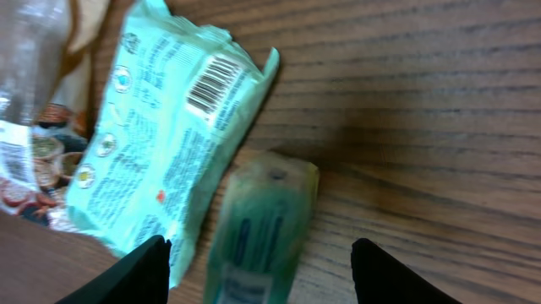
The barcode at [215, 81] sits 111 mm from the camera.
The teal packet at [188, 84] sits 112 mm from the camera.
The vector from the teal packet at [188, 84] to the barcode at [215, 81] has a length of 11 mm.
